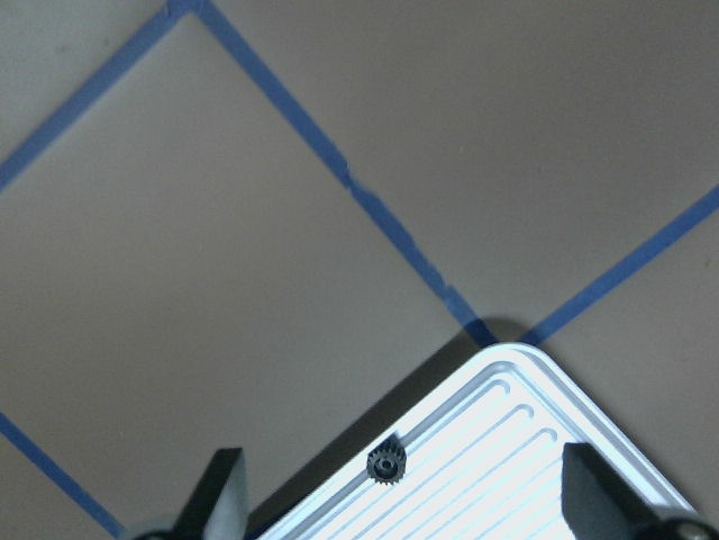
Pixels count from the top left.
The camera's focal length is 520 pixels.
**Question:** In the real world, how wide is the small black gear (meters)?
**Answer:** Close to 0.024 m.

**Question:** What's the range from the camera to the small black gear (meters)?
**Answer:** It's roughly 0.289 m from the lens.

